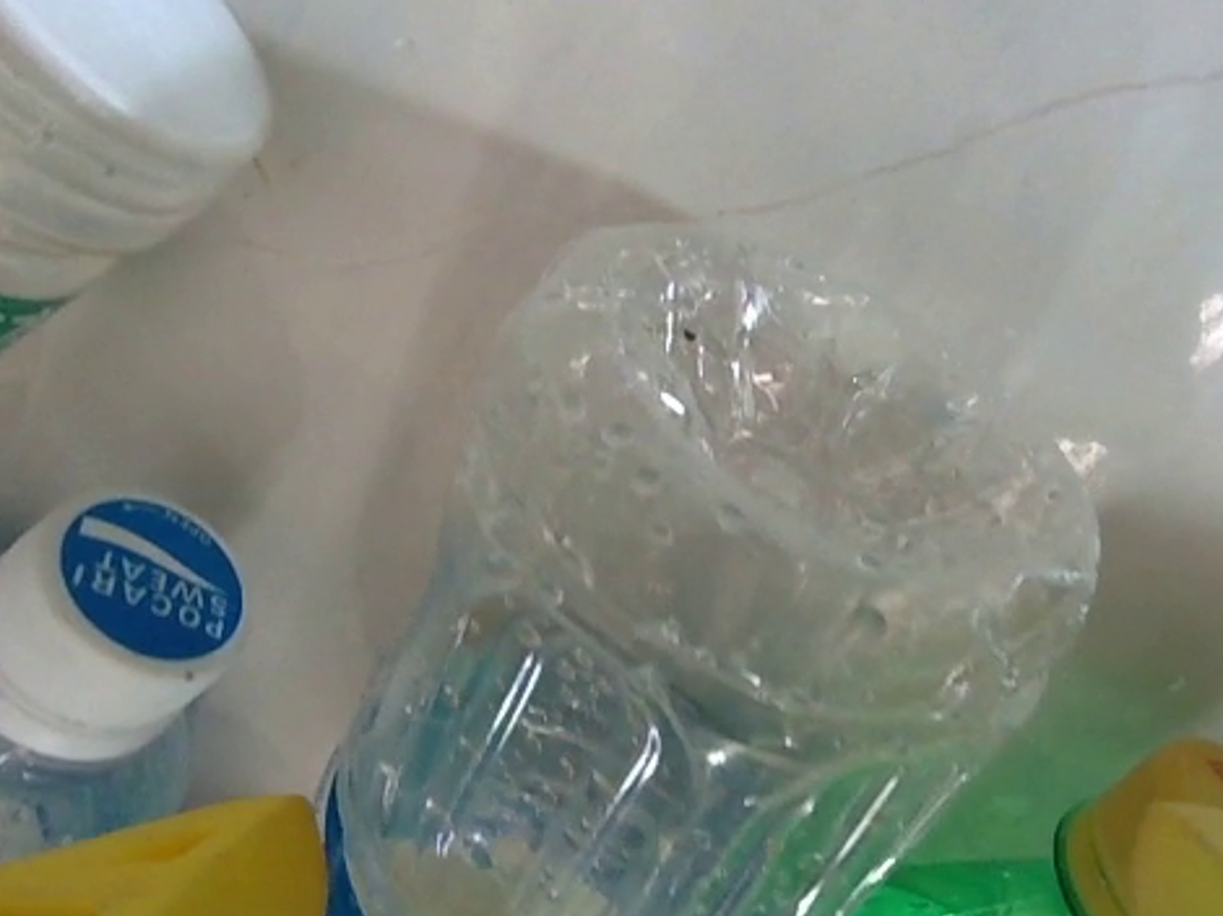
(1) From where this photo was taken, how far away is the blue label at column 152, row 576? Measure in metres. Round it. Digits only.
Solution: 0.13
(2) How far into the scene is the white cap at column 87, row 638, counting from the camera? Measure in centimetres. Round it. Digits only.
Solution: 12
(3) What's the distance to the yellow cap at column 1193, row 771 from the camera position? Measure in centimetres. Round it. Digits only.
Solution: 12
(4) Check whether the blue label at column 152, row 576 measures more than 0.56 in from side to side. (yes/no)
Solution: Yes
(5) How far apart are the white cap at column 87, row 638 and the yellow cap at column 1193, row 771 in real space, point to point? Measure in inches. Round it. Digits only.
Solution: 5
